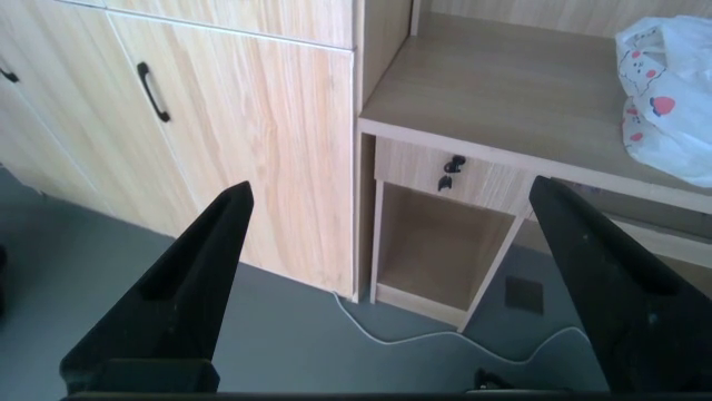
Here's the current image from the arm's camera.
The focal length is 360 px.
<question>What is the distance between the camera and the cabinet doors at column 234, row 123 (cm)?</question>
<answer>64.6 cm</answer>
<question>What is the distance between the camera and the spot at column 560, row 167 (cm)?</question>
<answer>50.5 cm</answer>
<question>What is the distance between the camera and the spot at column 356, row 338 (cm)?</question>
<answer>98.0 cm</answer>
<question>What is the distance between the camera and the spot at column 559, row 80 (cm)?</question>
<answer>63.2 cm</answer>
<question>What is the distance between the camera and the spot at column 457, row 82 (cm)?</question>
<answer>62.2 cm</answer>
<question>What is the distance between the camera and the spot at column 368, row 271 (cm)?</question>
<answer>95.8 cm</answer>
